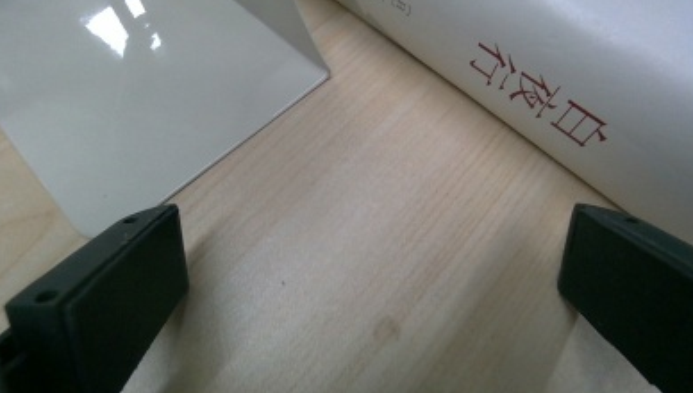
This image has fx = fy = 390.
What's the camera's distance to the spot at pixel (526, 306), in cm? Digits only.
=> 10
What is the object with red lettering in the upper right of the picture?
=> A white book
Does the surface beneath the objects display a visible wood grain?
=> Yes, the surface displays a visible wood grain.
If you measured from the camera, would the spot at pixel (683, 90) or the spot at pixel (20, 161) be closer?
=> spot at pixel (683, 90)
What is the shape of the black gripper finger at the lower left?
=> The black gripper finger is shaped like a rectangular block.
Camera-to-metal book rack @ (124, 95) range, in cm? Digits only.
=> 12
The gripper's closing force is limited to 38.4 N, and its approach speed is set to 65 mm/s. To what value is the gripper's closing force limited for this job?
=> The gripper's closing force is limited to 38.4 N.
